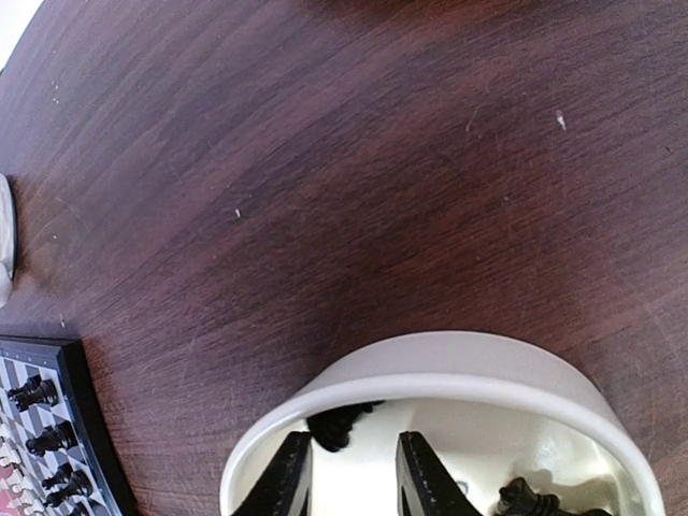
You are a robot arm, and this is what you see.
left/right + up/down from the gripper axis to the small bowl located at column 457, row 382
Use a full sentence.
To center the small bowl on the tool axis, the gripper moves 2.1 centimetres right and 3.4 centimetres up.

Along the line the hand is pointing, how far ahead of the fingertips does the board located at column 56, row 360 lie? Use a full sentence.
The remaining forward travel before the fingers are even with the board is 5.5 centimetres.

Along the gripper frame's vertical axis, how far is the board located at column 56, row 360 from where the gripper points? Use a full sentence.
The up/down move of the end effector in its own frame that lines it up with the board located at column 56, row 360 is 3.1 centimetres down.

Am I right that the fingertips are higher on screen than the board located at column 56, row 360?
No.

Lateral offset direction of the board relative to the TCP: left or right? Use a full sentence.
Relative to my fingers, the board is on my left.

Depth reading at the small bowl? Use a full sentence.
The distance from the camera to the small bowl is 7.1 centimetres.

